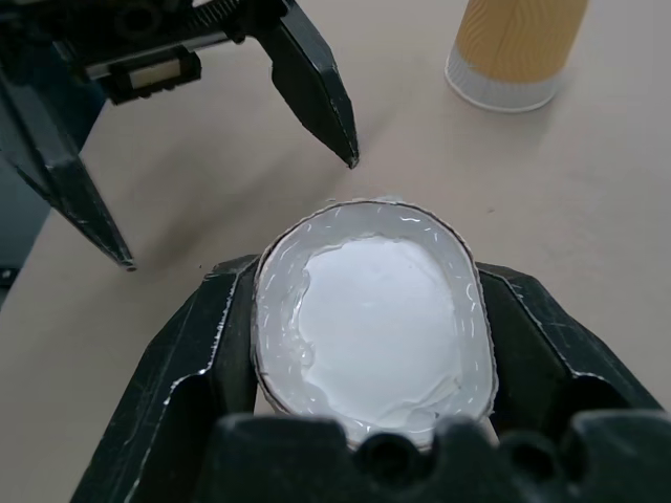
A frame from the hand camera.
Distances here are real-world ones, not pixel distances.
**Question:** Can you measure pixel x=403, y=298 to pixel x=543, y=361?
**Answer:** approx. 3.0 cm

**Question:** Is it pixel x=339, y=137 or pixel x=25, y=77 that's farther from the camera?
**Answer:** pixel x=339, y=137

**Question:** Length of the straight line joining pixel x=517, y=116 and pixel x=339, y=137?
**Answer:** approx. 15.4 cm

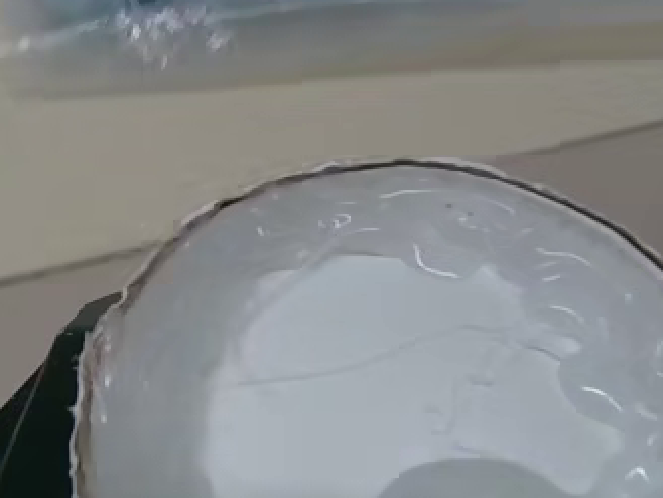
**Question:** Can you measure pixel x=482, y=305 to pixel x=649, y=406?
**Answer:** approx. 1.6 cm

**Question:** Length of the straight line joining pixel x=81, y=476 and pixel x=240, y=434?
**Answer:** approx. 1.3 cm

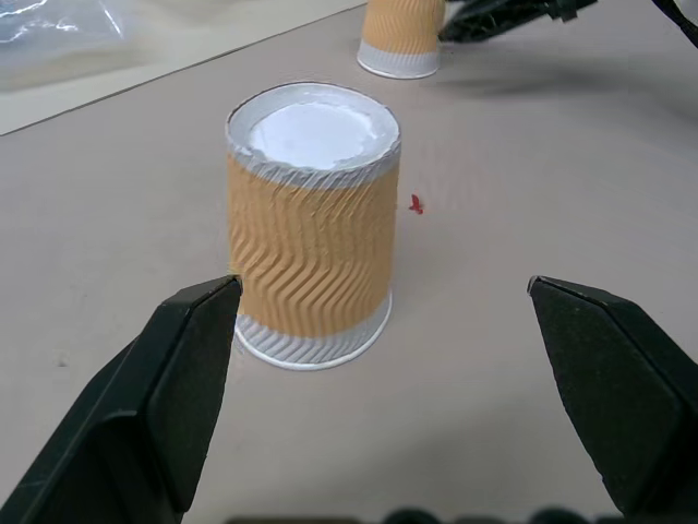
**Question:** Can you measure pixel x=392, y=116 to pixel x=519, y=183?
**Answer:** approx. 16.0 cm

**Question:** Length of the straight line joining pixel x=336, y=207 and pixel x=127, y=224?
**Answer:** approx. 15.6 cm

